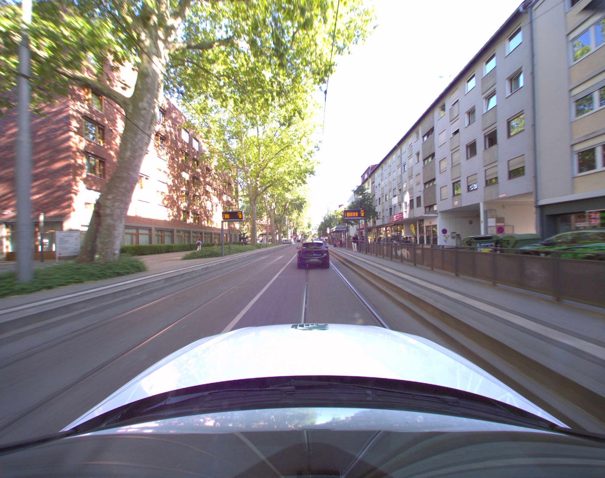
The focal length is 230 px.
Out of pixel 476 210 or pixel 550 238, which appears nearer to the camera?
pixel 550 238

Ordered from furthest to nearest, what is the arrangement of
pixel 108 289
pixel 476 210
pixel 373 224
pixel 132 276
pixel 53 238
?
pixel 373 224
pixel 476 210
pixel 53 238
pixel 132 276
pixel 108 289

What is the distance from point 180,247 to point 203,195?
14171 mm

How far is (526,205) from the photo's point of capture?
57.7 feet

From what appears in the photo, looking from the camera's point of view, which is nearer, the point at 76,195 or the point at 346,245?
the point at 76,195

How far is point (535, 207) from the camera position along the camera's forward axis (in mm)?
13458

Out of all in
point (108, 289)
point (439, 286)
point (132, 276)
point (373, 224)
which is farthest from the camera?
point (373, 224)

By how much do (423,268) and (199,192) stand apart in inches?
1562

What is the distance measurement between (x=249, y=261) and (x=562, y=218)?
63.5ft

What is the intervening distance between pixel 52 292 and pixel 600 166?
21.4m

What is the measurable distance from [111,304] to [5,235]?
2330cm

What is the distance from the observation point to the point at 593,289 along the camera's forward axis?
369 centimetres

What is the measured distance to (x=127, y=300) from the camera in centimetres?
585

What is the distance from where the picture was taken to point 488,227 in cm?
1760

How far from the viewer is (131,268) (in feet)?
28.7

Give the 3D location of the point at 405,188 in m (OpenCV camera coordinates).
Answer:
(14.06, -6.92, 32.24)

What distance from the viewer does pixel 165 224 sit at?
98.3 feet

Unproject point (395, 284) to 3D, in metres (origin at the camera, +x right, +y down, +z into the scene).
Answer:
(2.26, 1.18, 5.77)

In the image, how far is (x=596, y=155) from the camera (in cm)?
1069

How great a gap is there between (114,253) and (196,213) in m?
32.3

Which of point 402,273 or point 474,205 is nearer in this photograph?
point 402,273

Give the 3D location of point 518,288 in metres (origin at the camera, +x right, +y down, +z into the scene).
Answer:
(4.91, 1.17, 5.26)

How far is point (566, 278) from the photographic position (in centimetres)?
405
